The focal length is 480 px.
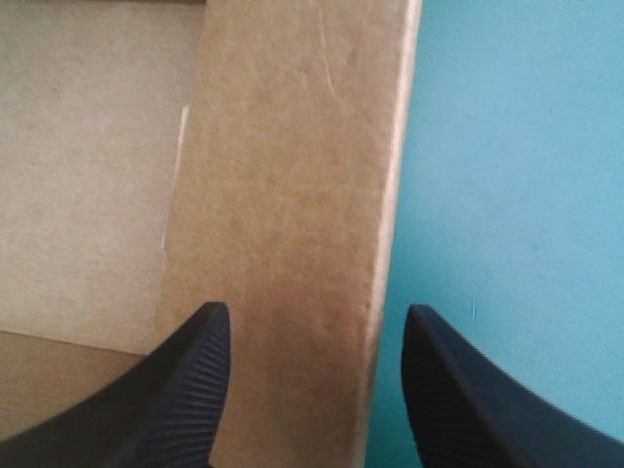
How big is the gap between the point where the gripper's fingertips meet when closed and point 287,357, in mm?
15

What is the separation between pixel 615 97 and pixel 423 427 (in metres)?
0.181

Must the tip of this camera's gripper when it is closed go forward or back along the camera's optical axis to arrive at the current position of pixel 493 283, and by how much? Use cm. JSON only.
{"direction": "forward", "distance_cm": 9.1}

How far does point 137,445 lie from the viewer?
0.063 m

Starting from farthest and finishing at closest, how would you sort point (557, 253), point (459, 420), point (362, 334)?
point (557, 253) > point (362, 334) > point (459, 420)

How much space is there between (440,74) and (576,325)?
0.125m

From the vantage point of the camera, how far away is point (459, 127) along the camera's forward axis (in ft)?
0.728

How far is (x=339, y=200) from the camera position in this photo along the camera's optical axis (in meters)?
0.129

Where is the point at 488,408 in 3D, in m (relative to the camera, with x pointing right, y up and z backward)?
(0.028, -0.031, -0.076)

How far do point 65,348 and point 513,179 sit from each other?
0.733ft

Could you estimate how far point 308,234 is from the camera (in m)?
0.133

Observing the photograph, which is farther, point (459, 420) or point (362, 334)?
point (362, 334)

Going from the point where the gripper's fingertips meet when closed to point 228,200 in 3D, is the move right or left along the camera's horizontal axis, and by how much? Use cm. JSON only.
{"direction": "left", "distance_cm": 2.6}

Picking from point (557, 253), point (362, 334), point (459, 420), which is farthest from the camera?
point (557, 253)

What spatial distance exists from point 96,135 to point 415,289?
17.4cm

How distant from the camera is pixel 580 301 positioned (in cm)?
20.8

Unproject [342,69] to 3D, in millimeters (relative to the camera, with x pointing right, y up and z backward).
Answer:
(9, 39, -132)

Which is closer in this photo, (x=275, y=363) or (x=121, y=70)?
(x=275, y=363)

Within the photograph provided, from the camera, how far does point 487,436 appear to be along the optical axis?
0.230 ft

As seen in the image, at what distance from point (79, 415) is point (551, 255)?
0.197 metres

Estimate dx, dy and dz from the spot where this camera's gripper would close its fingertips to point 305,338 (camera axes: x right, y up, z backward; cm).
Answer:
(-0.3, -0.2, -0.8)

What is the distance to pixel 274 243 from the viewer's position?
13.7 centimetres

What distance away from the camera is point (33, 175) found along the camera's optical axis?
249 millimetres

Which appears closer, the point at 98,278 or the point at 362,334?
the point at 362,334

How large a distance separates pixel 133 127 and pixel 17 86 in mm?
69

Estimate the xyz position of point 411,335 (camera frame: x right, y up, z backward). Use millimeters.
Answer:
(23, -29, -112)

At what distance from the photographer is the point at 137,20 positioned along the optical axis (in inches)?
9.63
